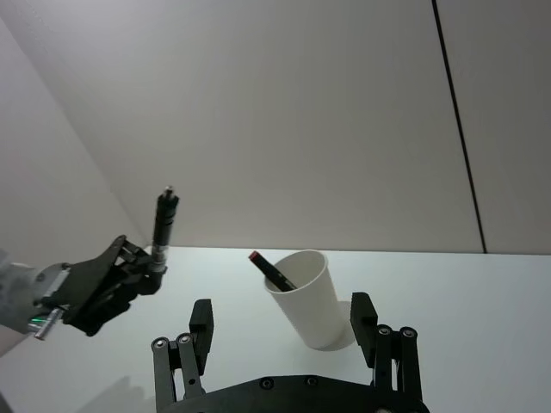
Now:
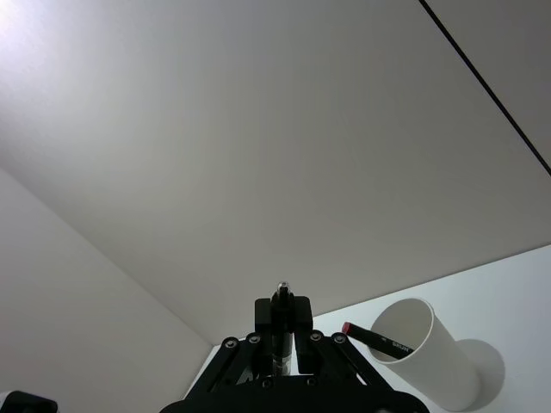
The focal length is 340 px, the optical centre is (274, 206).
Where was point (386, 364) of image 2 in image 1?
[272, 293]
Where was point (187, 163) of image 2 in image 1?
[170, 62]
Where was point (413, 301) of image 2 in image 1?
[314, 253]
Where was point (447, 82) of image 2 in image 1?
[421, 75]
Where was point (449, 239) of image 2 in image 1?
[375, 218]
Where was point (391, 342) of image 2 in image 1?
[285, 279]
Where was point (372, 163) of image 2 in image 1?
[334, 126]
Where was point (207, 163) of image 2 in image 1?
[189, 69]
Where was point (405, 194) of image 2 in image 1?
[352, 165]
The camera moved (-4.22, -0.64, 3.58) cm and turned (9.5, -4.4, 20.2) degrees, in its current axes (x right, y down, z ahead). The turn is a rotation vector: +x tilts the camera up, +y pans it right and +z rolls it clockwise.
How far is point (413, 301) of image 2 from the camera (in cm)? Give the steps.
Match in image 1: (314, 253)
Lens distortion: small
With the camera's turn undone = (314, 253) rotated by (-9.5, 4.4, -20.2) degrees = (367, 290)
Shift in x = 367 - 413 = -46 px
Pixels from centre = 367 - 274 = 93 px
Depth = (focal length * move right - pixels from centre * move ahead) / shift = (340 * (-4.22) - 93 * 3.58) / (-46) = (-1434.8 - 332.94) / (-46) = -1767.74 / (-46) = 38.4 cm
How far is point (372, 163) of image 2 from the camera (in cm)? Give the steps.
Match in image 1: (334, 126)
Lens distortion: small
With the camera's turn undone = (334, 126) rotated by (-9.5, 4.4, -20.2) degrees = (337, 162)
Shift in x = 337 - 372 = -35 px
Pixels from centre = 337 - 274 = 63 px
Depth = (focal length * move right - pixels from centre * move ahead) / shift = (340 * (-4.22) - 63 * 3.58) / (-35) = (-1434.8 - 225.54) / (-35) = -1660.34 / (-35) = 47.4 cm
